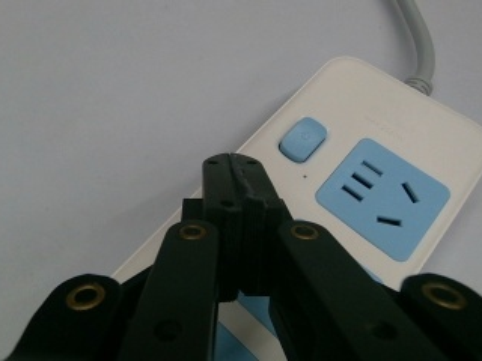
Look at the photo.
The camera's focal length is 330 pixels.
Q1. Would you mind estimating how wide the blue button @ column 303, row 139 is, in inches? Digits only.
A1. 0.5

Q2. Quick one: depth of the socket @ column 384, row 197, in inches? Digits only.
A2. 4.3

